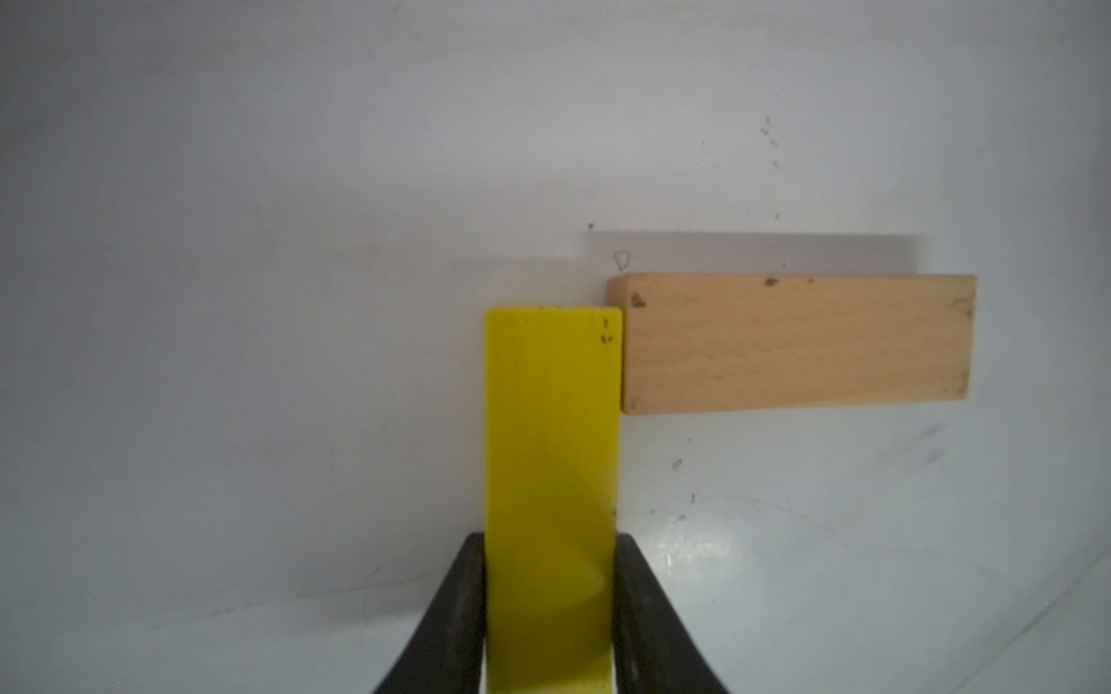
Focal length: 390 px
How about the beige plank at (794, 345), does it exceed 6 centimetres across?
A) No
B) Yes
A
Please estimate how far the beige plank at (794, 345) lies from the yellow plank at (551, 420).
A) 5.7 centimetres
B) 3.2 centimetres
A
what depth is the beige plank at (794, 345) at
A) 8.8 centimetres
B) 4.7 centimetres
A
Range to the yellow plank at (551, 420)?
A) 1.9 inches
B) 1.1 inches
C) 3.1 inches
C
